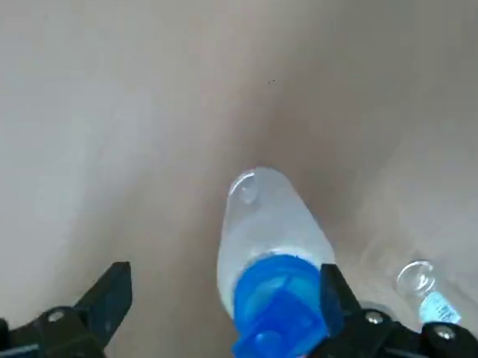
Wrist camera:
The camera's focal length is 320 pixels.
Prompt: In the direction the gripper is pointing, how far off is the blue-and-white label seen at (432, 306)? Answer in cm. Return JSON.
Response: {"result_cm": 20.0}

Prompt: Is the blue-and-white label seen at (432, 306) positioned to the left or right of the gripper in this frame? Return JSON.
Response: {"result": "right"}

